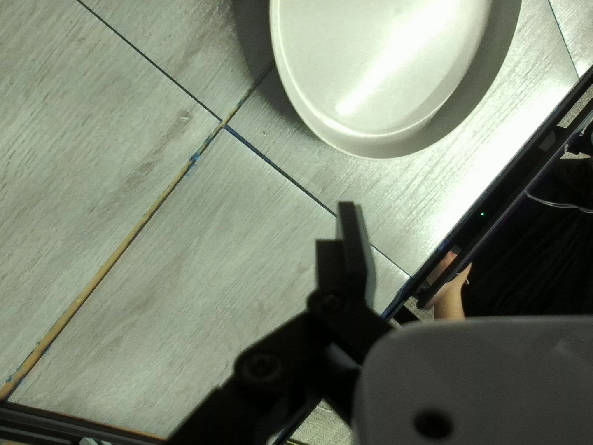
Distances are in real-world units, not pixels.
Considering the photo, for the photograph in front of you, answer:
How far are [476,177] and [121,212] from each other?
0.385 m

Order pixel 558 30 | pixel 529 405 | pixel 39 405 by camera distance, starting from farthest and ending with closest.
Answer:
1. pixel 558 30
2. pixel 39 405
3. pixel 529 405

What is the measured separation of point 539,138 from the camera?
1.744ft

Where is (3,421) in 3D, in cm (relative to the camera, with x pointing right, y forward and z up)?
(-24.4, 37.5, -16.6)

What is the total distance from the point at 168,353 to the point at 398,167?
0.294 meters

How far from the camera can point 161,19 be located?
0.309 m

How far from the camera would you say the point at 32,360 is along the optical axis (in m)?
0.379

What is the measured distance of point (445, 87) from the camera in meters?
0.435

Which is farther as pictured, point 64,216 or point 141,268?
point 141,268

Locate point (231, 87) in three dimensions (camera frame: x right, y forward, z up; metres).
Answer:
(-0.051, 0.350, 0.106)

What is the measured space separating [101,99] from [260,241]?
0.182 m

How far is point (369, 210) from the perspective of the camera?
1.524 ft

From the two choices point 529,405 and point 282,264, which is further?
point 282,264

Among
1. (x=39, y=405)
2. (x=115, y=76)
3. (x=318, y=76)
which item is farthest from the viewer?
(x=39, y=405)

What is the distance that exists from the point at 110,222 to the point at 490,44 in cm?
38.4

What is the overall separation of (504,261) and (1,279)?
0.883m

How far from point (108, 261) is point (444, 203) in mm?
359

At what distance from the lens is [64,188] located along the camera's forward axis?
32.9cm

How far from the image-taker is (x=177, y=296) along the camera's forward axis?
0.409 meters

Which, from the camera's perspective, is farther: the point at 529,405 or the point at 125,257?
the point at 125,257

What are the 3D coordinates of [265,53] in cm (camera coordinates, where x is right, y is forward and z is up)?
(-2.4, 35.0, 13.3)

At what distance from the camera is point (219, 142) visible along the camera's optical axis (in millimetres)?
365

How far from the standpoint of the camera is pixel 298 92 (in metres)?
0.367
